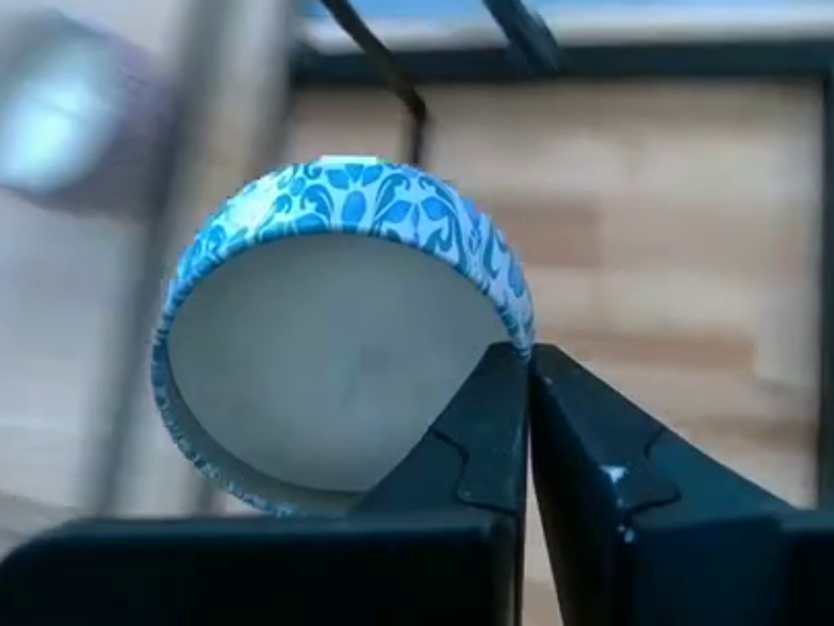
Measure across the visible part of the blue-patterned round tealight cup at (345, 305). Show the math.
Physical size ≈ 6.5 cm
Edge pixels: (180, 445), (469, 202)
Size in the image = √((469 - 180)² + (445 - 202)²) = 378 px
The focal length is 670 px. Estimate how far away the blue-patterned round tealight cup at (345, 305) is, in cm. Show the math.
Distance = focal length × physical size / size in the image = 670 × 6.5 / 378 = 11.5 cm
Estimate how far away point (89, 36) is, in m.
0.21
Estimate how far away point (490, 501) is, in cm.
5.9
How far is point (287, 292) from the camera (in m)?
0.11
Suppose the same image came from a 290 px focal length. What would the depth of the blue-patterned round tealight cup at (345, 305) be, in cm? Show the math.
Distance = focal length × physical size / size in the image = 290 × 6.5 / 378 = 5.0 cm
